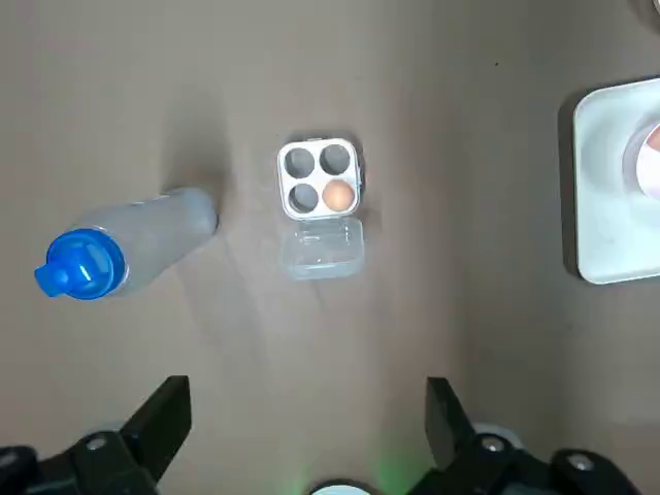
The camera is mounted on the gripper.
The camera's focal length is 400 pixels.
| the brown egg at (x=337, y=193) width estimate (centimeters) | 4 |
